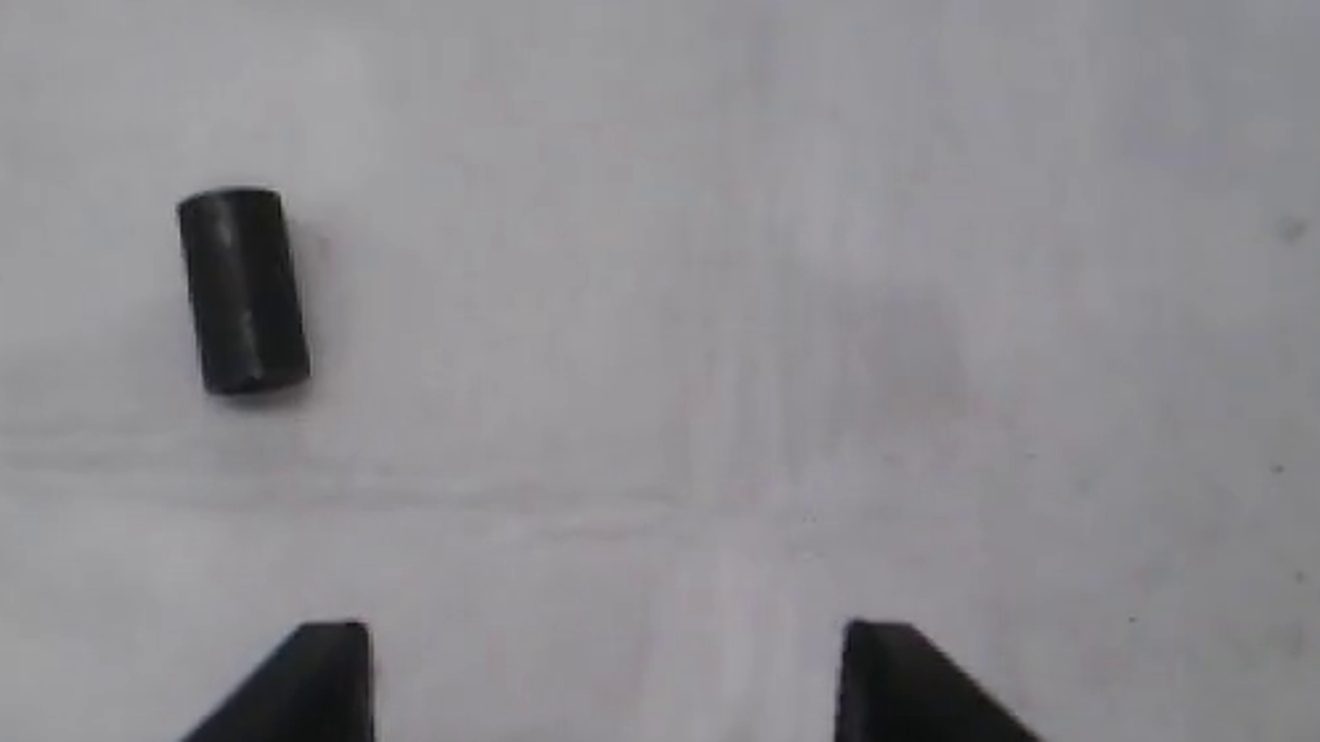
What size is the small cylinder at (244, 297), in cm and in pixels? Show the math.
True span ~ 3.6 cm
Edge pixels: (227, 189), (260, 393)
Span in the image = sqrt((260 - 227)**2 + (393 - 189)**2) = 207 px
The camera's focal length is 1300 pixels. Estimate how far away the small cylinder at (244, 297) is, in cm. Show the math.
Distance = focal length * true span / span in the image = 1300 * 3.6 / 207 = 22.6 cm
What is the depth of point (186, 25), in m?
0.25
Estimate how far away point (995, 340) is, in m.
0.28
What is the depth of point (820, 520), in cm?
26.1
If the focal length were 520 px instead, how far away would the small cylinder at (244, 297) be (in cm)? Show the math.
Distance = focal length * true span / span in the image = 520 * 3.6 / 207 = 9.0 cm
